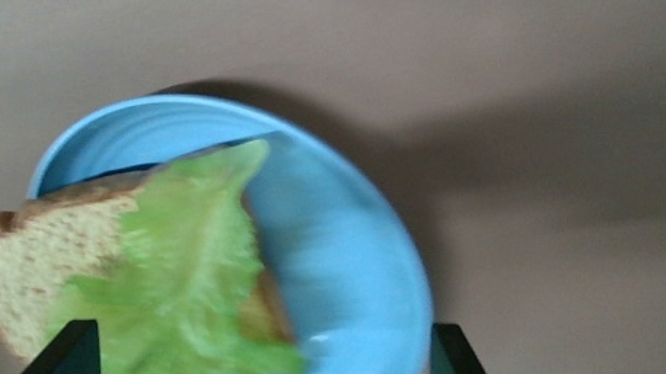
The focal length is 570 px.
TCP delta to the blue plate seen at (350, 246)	30 millimetres to the right / 1 millimetre up / 80 millimetres forward.
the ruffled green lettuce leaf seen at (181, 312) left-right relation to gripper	Left.
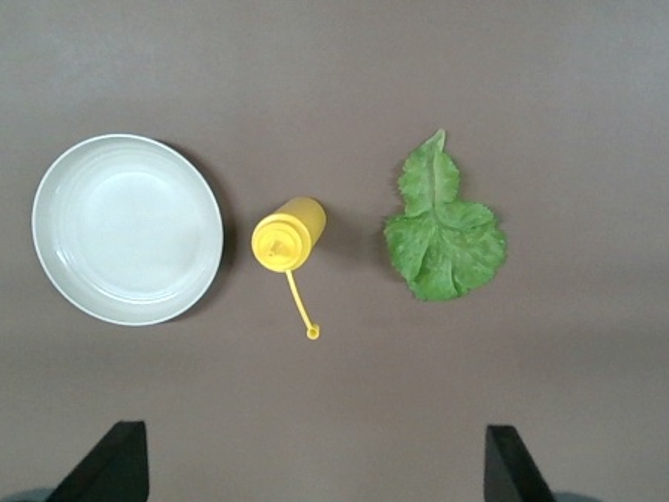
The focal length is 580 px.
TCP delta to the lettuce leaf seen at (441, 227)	96 millimetres to the right / 14 millimetres up / 413 millimetres forward.
